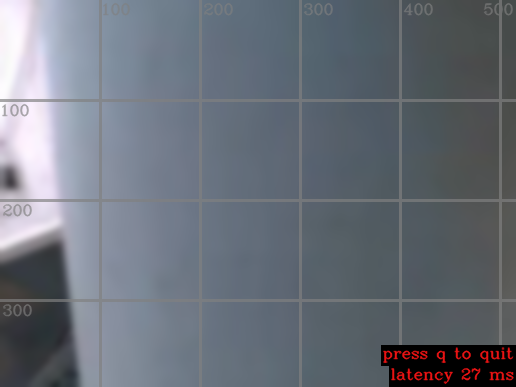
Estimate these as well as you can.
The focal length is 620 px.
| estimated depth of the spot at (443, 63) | 3.9 cm. |
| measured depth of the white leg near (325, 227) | 4.3 cm. |
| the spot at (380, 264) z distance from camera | 4.4 cm. |
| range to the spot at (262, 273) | 4.4 cm. |
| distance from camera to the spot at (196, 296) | 4.5 cm. |
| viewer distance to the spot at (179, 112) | 4.3 cm. |
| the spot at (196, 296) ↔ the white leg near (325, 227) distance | 1.1 cm. |
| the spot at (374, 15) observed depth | 3.6 cm. |
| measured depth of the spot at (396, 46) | 3.7 cm. |
